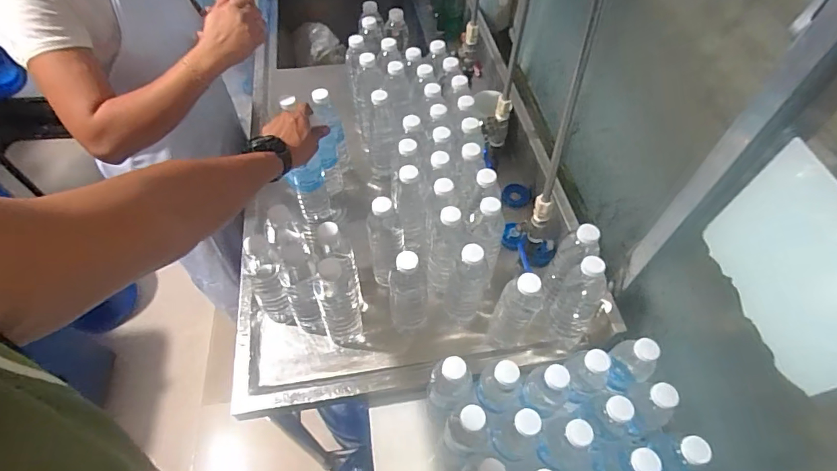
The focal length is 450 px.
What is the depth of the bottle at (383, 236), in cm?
78.3
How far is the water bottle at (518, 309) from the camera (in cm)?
71.0
